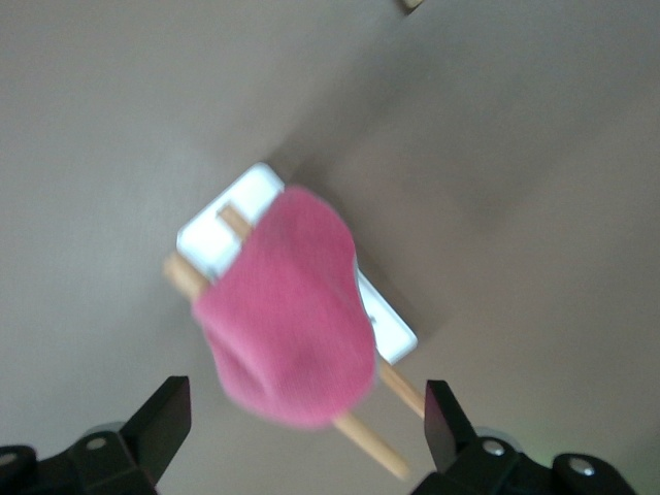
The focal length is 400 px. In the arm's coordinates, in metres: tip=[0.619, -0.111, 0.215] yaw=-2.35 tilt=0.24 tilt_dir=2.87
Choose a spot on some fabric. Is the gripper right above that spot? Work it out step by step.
Fabric: at (285, 322)
Going straight down, the gripper lands at: (299, 311)
Gap right in the picture ≈ -0.009 m
Gap up in the picture ≈ -0.006 m
Picture right, in the arm's axes = (cos(yaw), sin(yaw)) = (cos(-2.35), sin(-2.35)) = (-0.703, -0.711)
Picture up, in the arm's axes = (-sin(yaw), cos(yaw)) = (0.711, -0.703)
Move = gap right × picture right + gap up × picture up = -0.009 × (-0.703, -0.711) + (-0.006) × (0.711, -0.703) = (0.002, 0.011) m
Goal = tip + move = (0.619, -0.111) + (0.002, 0.011) = (0.621, -0.100) m
Distance to move = √(0.002² + 0.011²) = 0.011 m
Lined up (within 0.02 m)? 0.011 < 0.02, so yes
